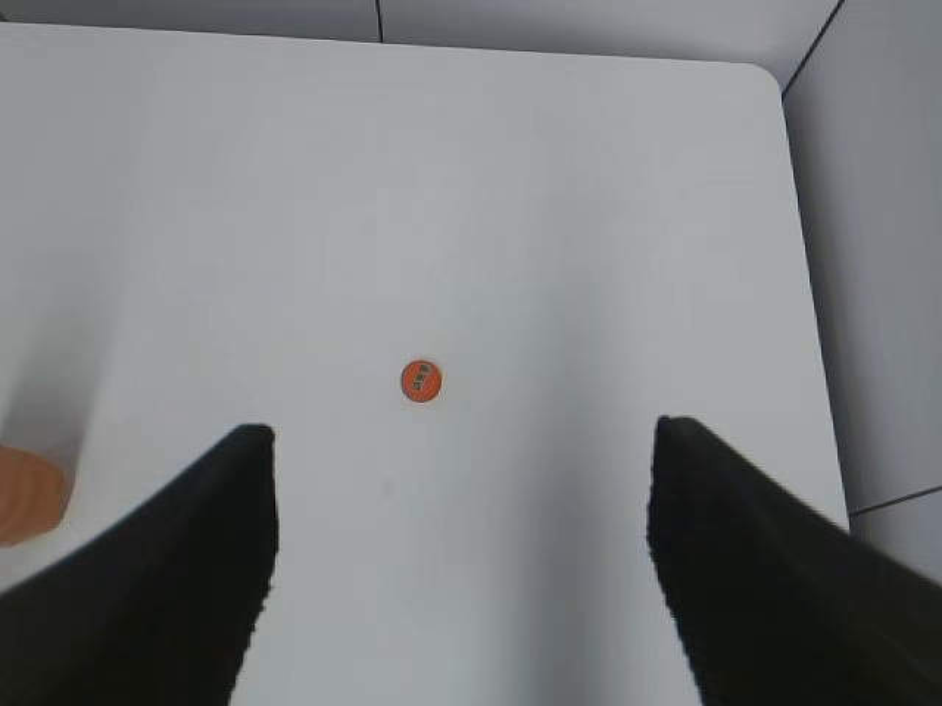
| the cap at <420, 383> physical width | 3 cm |
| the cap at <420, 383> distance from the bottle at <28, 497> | 26 cm |
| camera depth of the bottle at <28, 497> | 45 cm |
